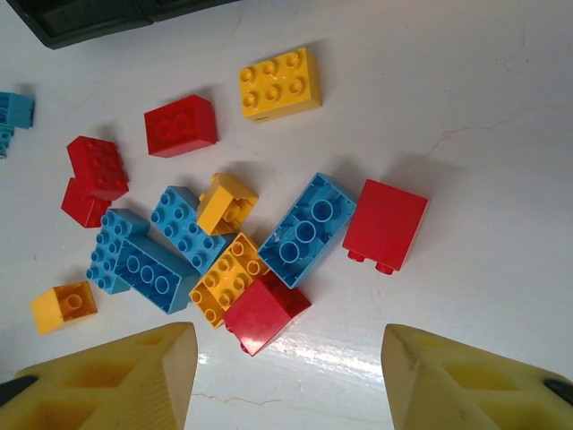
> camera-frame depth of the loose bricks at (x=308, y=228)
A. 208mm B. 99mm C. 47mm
A. 208mm
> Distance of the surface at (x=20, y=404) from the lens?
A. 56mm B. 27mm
A. 56mm
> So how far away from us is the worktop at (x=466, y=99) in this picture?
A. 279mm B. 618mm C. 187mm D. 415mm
C. 187mm
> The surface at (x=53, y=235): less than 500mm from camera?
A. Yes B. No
A. Yes
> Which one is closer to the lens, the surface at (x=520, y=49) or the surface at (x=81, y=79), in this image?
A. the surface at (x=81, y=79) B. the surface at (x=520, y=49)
B. the surface at (x=520, y=49)
